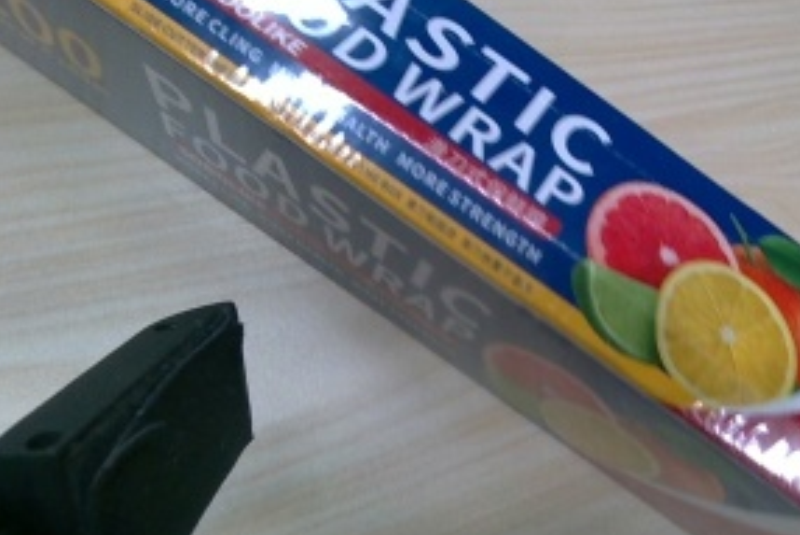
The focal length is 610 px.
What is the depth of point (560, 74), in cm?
12.6
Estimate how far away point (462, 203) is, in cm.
10.9
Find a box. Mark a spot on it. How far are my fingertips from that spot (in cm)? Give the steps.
Where the fingertips would meet: pixel (522, 326), depth ≈ 11.4 cm
Box: pixel (311, 77), depth ≈ 11.0 cm
Ahead = object depth - fingertip depth = 11.0 - 11.4 = -0.4 cm
Right of the fingertips ≈ -3.8 cm
Down from the fingertips ≈ -4.5 cm
Distance = √(ahead² + right² + down²) = √((-0.4)² + (-3.8)² + (-4.5)²) = 5.9 cm
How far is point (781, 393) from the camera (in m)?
0.117
